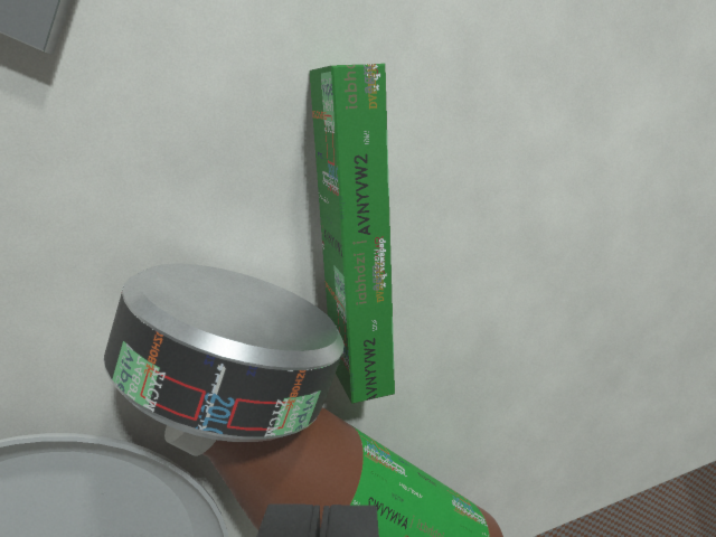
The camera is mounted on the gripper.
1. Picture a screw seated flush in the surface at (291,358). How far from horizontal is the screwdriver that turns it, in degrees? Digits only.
42
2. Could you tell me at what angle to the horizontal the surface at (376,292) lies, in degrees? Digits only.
0
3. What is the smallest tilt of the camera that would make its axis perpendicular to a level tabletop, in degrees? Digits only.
25
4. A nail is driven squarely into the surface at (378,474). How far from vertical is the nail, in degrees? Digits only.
56
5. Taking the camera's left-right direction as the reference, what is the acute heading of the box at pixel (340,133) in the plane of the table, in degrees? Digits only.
87
